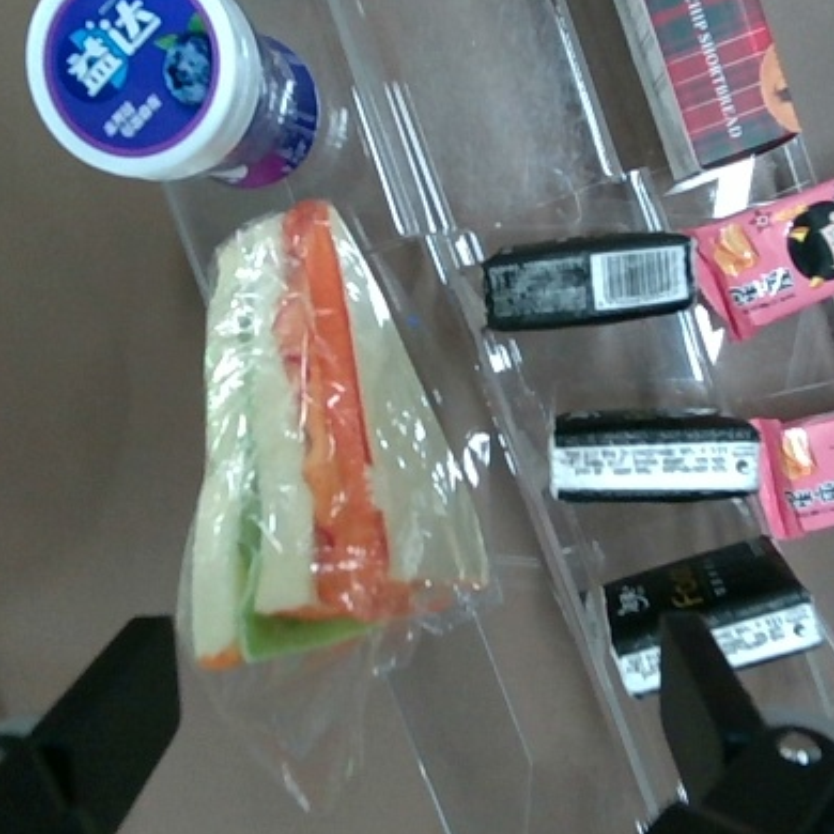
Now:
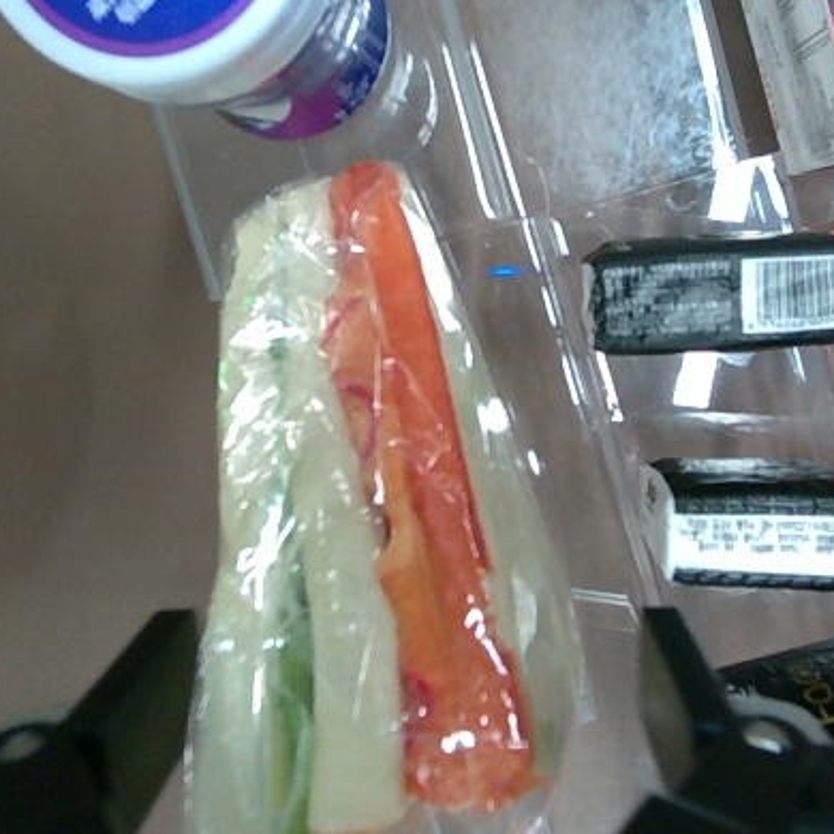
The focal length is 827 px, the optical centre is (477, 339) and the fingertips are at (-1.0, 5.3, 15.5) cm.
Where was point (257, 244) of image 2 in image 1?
[231, 264]
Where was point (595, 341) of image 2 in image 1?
[487, 321]
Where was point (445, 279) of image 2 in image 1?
[362, 282]
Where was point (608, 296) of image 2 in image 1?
[494, 287]
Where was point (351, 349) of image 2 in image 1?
[290, 332]
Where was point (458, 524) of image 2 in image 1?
[353, 438]
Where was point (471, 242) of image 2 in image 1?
[392, 253]
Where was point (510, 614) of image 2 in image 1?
[390, 495]
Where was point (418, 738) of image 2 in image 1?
[324, 561]
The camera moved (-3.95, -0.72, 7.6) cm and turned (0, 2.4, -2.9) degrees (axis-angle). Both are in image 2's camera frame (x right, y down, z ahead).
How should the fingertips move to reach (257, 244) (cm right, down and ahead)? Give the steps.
Match in image 1: (231, 264)
Lens distortion: small
With the camera's turn undone = (231, 264) rotated by (0, -2.4, 2.9) degrees = (197, 250)
Disparity in x = 197 - 257 = -60 px
Pixels from centre = 197 - 477 = -280 px
Depth = (focal length * move right - pixels from centre * move ahead) / disparity = (827 * (-3.95) - (-280) * 7.6) / (-60) = (-3266.65 - (-2128)) / (-60) = -1138.65 / (-60) = 19.0 cm
Right of the camera = (x - centre x) * depth / focal length = (257 - 477) * 19.0 / 827 = -5.1 cm
Down from the camera = (y - centre y) * depth / focal length = (244 - 339) * 19.0 / 827 = -2.2 cm
From the fingertips = (right, down, depth) - fingertips = (-5.1, -2.2, 19.0) - (-1.0, 5.3, 15.5) = (-4.1, -7.5, 3.5) cm
Between the fingers? no
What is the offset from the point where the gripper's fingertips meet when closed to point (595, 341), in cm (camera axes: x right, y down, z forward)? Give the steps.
Match in image 1: (487, 321)
Lens distortion: small
With the camera's turn undone = (487, 321) rotated by (0, -2.4, 2.9) degrees = (453, 321)
Disparity in x = 453 - 595 = -142 px
Pixels from centre = 453 - 477 = -24 px
Depth = (focal length * move right - pixels from centre * move ahead) / disparity = (827 * (-3.95) - (-24) * 7.6) / (-142) = (-3266.65 - (-182.4)) / (-142) = -3084.25 / (-142) = 21.7 cm
Right of the camera = (x - centre x) * depth / focal length = (595 - 477) * 21.7 / 827 = 3.1 cm
Down from the camera = (y - centre y) * depth / focal length = (341 - 339) * 21.7 / 827 = 0.1 cm
From the fingertips = (right, down, depth) - fingertips = (3.1, 0.1, 21.7) - (-1.0, 5.3, 15.5) = (4.1, -5.2, 6.2) cm
Between the fingers? no
